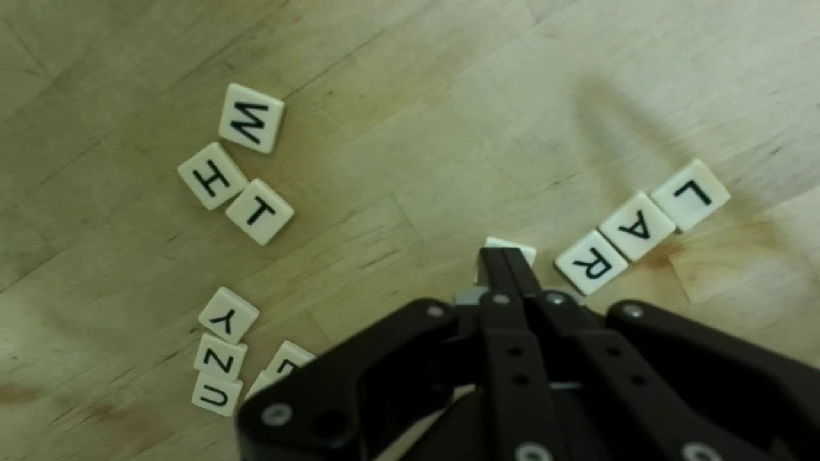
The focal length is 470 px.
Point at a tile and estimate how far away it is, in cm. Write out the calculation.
Position in the image: (260, 212)
Edge pixels: (240, 194), (279, 229)
Size in pixels = sqrt((279 - 240)**2 + (229 - 194)**2) = 52 px
True size ~ 1.9 cm
Distance = focal length * true size / size in pixels = 470 * 1.9 / 52 = 17.2 cm
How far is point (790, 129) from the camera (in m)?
0.151
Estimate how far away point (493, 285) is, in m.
0.139
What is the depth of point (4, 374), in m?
0.214
